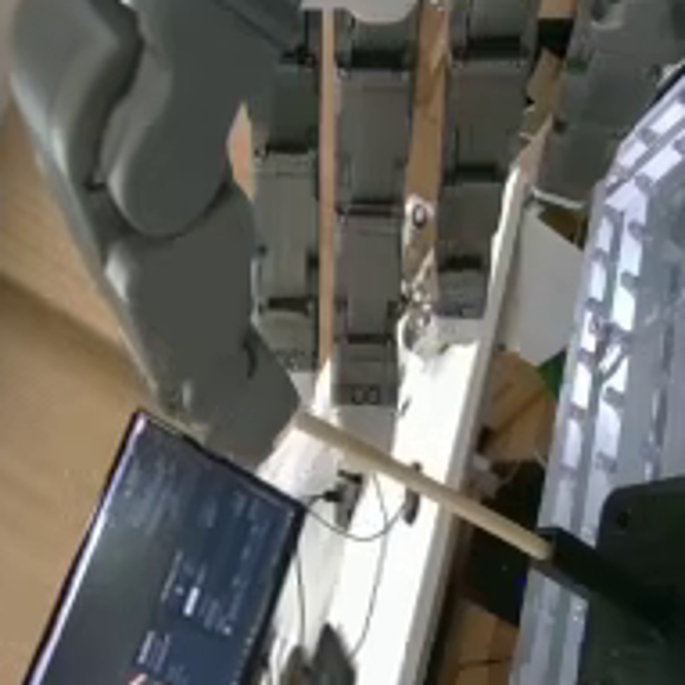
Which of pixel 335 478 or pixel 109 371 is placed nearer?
pixel 335 478

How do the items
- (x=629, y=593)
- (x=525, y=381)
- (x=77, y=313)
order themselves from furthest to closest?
(x=77, y=313) > (x=525, y=381) > (x=629, y=593)

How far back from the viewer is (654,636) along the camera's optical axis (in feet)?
0.500

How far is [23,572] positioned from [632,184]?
274.9cm

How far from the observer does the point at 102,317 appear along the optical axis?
2.395 m

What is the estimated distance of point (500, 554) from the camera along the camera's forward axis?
2.811 feet

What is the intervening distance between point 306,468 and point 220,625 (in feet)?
0.830

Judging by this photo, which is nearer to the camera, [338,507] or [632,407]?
[632,407]

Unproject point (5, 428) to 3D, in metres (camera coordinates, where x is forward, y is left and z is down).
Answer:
(2.392, 1.633, 0.315)

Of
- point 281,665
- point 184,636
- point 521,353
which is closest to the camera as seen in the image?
point 521,353

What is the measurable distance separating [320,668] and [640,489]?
0.596 m

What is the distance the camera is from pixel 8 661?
7.256ft

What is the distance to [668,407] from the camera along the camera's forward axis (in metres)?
0.199

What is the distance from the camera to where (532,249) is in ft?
2.198

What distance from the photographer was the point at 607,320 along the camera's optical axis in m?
0.256

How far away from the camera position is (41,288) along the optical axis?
2364mm

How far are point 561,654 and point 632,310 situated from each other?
0.130m

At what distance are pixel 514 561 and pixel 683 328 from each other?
69.0cm

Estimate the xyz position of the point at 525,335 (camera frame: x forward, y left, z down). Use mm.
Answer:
(656, -246, -7)

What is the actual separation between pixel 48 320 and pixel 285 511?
223.7cm

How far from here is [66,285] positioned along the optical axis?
2390mm

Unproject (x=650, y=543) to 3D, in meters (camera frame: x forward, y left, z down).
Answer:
(0.166, -0.107, 0.053)

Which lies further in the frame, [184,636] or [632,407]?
[184,636]
